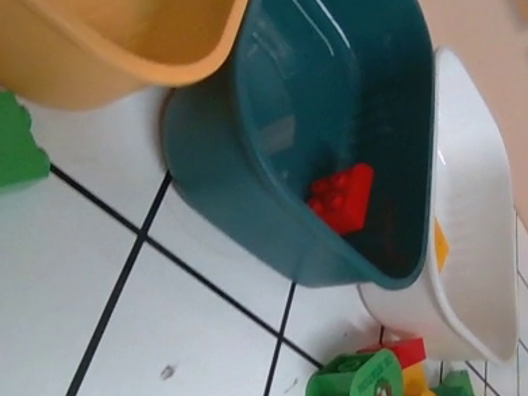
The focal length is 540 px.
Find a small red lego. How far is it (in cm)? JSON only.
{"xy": [340, 195], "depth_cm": 32.3}
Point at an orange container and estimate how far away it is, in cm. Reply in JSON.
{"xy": [74, 26], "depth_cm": 15.0}
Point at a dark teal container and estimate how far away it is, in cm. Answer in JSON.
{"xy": [323, 87], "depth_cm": 38.2}
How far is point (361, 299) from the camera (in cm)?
37.4
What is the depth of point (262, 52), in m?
0.330
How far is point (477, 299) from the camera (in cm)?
46.4
